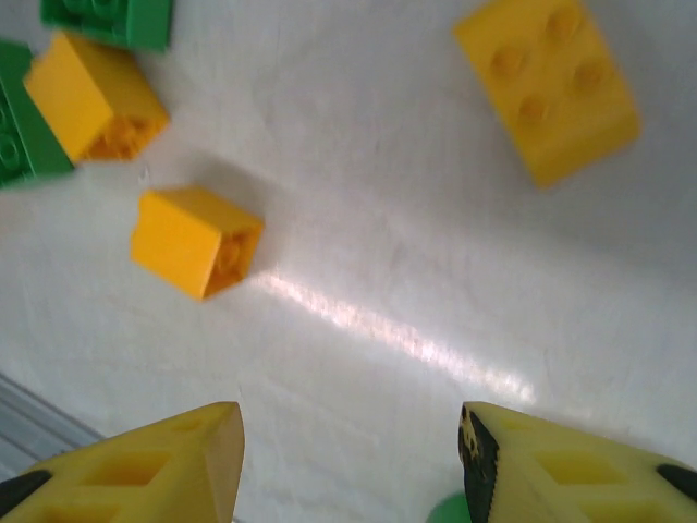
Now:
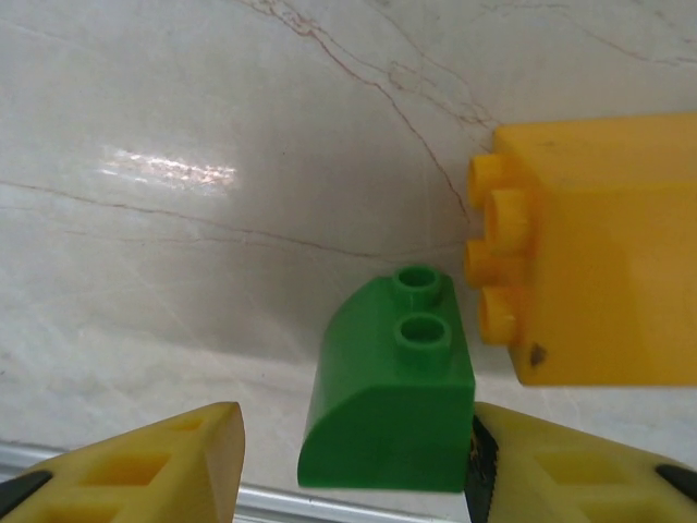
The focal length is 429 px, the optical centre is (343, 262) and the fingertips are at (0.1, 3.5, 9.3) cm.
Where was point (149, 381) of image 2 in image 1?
[320, 502]
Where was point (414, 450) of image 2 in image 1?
out of view
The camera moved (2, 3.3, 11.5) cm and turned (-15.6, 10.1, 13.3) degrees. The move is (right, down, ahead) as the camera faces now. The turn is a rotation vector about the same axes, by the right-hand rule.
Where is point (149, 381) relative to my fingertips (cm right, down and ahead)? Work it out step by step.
In image 1: (320, 502)
Lens distortion: small
Corrected for the turn = (320, 502) rotated by (15.6, -10.1, -13.3) degrees = (288, 376)
Disparity in x = 288 - 149 = 139 px
Pixels from centre = 288 - 343 = -55 px
Depth = (focal length × move right - pixels from centre × move ahead) / disparity = (429 × 2 - (-55) × 11.5) / 139 = (858 - (-632.5)) / 139 = 1490.5 / 139 = 10.7 cm
Right of the camera = (x - centre x) × depth / focal length = (149 - 343) × 10.7 / 429 = -4.8 cm
Down from the camera = (y - centre y) × depth / focal length = (381 - 262) × 10.7 / 429 = 3.0 cm
Offset = (right, down, depth) - fingertips = (-4.8, 3.0, 10.7) - (0.1, 3.5, 9.3) = (-4.9, -0.5, 1.4) cm
Between the fingers? no
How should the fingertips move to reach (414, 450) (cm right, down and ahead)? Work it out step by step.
In image 1: out of view, so can't triangulate
Depth by eye ≈ 7.5 cm
Right of the camera = (x - centre x) × depth / focal length = (414 - 343) × 7.5 / 429 = 1.2 cm
Down from the camera = (y - centre y) × depth / focal length = (450 - 262) × 7.5 / 429 = 3.3 cm
Offset = (right, down, depth) - fingertips = (1.2, 3.3, 7.5) - (0.1, 3.5, 9.3) = (1.1, -0.2, -1.8) cm
Between the fingers? yes
